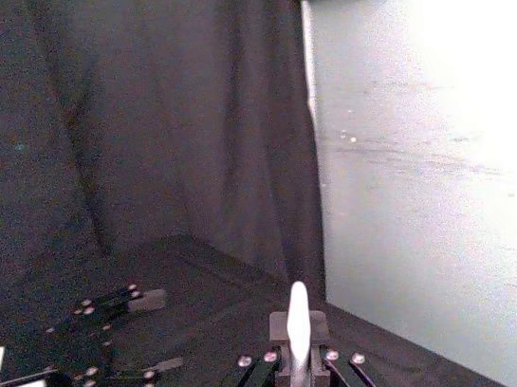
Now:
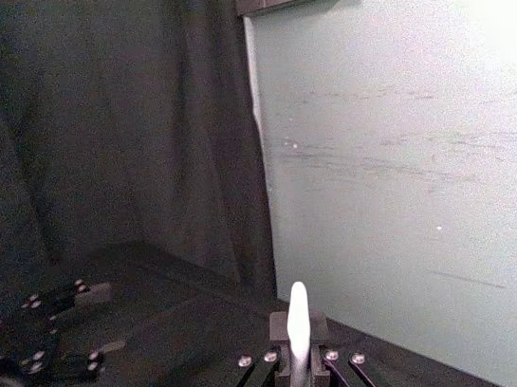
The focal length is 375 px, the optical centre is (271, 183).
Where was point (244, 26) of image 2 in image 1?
[301, 9]
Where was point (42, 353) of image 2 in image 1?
[95, 369]
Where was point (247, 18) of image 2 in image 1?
[305, 1]
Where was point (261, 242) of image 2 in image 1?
[311, 240]
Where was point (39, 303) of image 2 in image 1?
[92, 309]
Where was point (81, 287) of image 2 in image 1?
[134, 293]
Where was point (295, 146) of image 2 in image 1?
[353, 140]
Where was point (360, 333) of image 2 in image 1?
[438, 357]
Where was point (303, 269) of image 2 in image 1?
[357, 273]
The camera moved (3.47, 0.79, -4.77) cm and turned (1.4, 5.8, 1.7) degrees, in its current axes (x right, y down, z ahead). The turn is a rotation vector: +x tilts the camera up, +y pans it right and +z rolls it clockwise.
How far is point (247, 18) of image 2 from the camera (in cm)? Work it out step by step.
Same point in image 1: (305, 1)
Lens distortion: small
Corrected for the turn = (305, 1) rotated by (-1.4, -5.8, -1.7) degrees = (262, 12)
Parallax in x = 262 - 247 = 15 px
Pixels from centre = 262 - 271 = -9 px
Depth = (focal length * move right - pixels from centre * move ahead) / parallax = (375 * 3.47 - (-9) * (-4.77)) / 15 = (1301.25 - 42.93) / 15 = 1258.32 / 15 = 83.9 cm
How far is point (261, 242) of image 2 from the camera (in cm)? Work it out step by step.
Same point in image 1: (311, 240)
Lens distortion: small
Corrected for the turn = (311, 240) rotated by (-1.4, -5.8, -1.7) degrees = (275, 248)
Parallax in x = 275 - 261 = 14 px
Pixels from centre = 275 - 271 = 4 px
Depth = (focal length * move right - pixels from centre * move ahead) / parallax = (375 * 3.47 - 4 * (-4.77)) / 14 = (1301.25 - (-19.08)) / 14 = 1320.33 / 14 = 94.3 cm
